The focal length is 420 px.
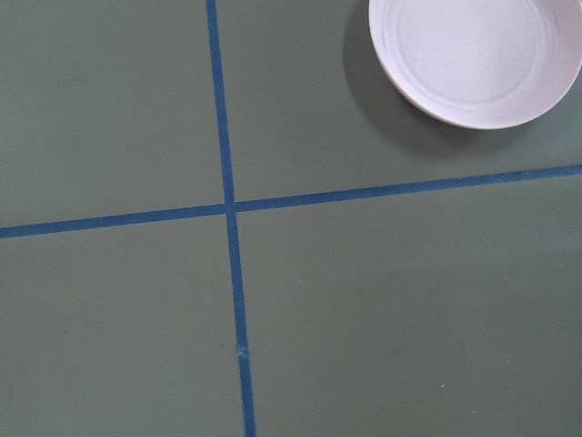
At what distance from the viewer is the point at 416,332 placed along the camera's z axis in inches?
16.36

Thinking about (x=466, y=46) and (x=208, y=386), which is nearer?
(x=208, y=386)

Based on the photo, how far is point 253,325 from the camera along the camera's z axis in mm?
406

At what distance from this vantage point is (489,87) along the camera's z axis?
44.1 centimetres

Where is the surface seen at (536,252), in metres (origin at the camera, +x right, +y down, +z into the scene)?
(0.252, 0.033, 0.434)

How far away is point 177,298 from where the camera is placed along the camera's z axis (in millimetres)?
404

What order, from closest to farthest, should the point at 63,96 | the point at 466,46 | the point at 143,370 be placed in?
1. the point at 143,370
2. the point at 63,96
3. the point at 466,46

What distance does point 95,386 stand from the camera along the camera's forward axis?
390 mm

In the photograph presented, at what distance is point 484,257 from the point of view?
0.43 meters

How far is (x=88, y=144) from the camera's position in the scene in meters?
0.42

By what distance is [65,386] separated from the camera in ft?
1.27

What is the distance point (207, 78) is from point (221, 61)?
0.02 metres

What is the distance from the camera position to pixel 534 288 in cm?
42.9

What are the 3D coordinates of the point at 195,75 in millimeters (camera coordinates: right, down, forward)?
(-98, -149, 431)

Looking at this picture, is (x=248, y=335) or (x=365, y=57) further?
(x=365, y=57)

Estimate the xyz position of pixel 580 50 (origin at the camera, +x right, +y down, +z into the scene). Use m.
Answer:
(0.299, -0.176, 0.433)

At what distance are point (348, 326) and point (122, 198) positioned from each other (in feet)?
0.83

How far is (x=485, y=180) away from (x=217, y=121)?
0.924 feet

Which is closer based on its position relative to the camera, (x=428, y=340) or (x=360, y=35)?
(x=428, y=340)

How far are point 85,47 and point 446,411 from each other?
0.51 metres

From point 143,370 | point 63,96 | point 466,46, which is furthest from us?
point 466,46

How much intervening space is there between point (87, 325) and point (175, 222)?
12.5cm

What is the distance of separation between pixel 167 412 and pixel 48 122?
0.993ft
